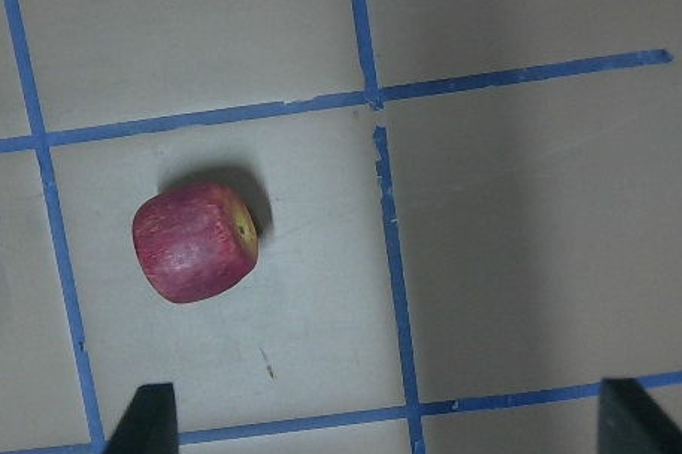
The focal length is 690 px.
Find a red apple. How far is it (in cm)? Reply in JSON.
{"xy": [194, 233], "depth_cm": 43.5}
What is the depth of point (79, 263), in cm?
50.7
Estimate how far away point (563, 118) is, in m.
0.483
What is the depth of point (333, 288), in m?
0.506
